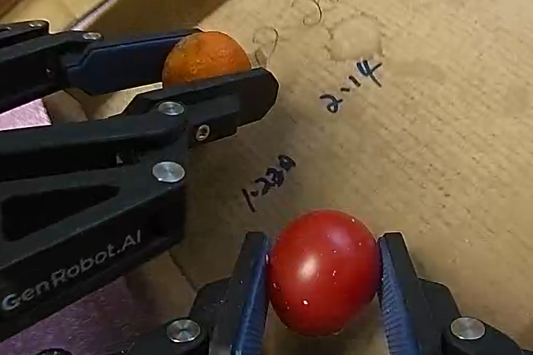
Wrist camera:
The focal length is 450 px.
From the camera's view, which side of the orange at (206,54) faces away from the red tomato at (323,271), right or left, so a sideways reach there won't hit the red tomato at (323,271)?
left

With y pointing up, when moving the mouse from the orange at (206,54) to the red tomato at (323,271), is the vertical offset positive or negative?
negative

Which way, left or right, would the red tomato at (323,271) travel in the picture if someone kicked it straight away from the orange at (206,54)?
right

If you convert top-origin pixel y to y-up coordinates using y' = height - y, which has the larger y', the orange at (206,54) or the red tomato at (323,271)?
the orange

